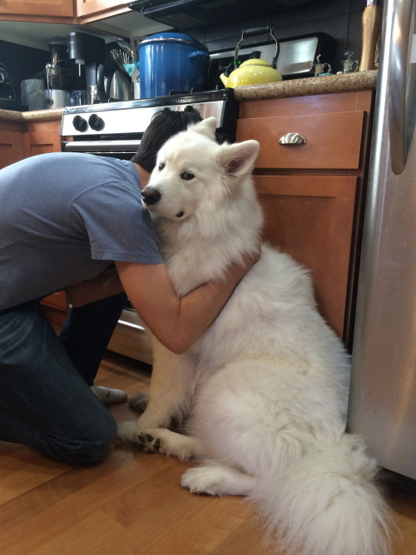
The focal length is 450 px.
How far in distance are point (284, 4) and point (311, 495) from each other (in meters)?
2.48

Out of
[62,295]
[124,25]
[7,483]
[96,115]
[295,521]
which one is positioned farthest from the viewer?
[124,25]

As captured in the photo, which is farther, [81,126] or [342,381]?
[81,126]

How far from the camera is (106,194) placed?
4.11ft

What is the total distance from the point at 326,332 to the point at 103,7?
267 cm

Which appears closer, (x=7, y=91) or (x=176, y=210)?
(x=176, y=210)

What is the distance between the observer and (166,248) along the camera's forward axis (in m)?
1.49

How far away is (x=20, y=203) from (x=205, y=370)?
81cm

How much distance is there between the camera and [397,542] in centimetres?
118

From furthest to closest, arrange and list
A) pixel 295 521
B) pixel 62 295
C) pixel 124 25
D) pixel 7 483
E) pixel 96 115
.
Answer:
1. pixel 124 25
2. pixel 62 295
3. pixel 96 115
4. pixel 7 483
5. pixel 295 521

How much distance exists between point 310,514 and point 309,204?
1046mm

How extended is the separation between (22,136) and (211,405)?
230cm

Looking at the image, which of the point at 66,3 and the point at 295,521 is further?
the point at 66,3

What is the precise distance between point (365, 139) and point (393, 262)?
1.77 feet

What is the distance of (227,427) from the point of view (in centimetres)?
132

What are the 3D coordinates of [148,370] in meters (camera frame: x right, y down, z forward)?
(-0.30, 0.46, 2.24)

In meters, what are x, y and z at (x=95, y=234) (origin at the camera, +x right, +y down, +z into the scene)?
(-0.31, -0.12, 1.23)

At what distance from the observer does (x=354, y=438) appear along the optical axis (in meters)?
1.31

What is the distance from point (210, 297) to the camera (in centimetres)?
143

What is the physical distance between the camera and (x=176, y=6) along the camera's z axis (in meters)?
2.57

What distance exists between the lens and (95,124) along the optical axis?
228 centimetres

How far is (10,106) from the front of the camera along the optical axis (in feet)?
10.7

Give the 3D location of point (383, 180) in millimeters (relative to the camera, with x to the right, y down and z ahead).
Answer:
(468, -258, 1204)
